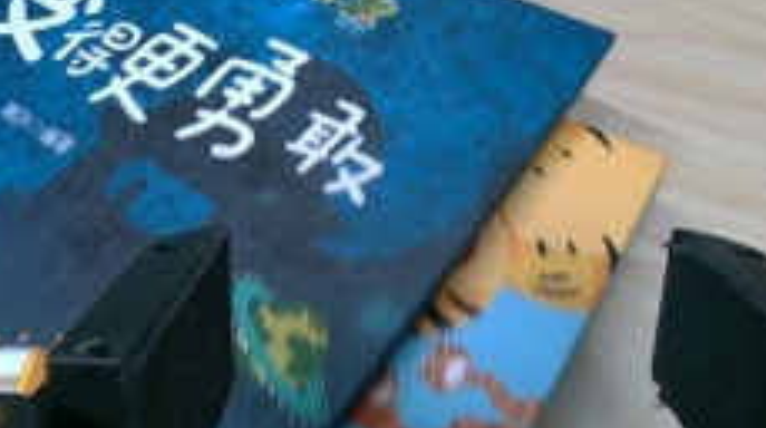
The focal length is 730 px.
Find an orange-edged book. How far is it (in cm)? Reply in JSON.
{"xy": [503, 322], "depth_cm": 13.4}
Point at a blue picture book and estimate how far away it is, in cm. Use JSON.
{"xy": [81, 122], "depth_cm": 16.1}
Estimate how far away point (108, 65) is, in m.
0.172
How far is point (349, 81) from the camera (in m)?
0.165
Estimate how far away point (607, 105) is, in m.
0.199
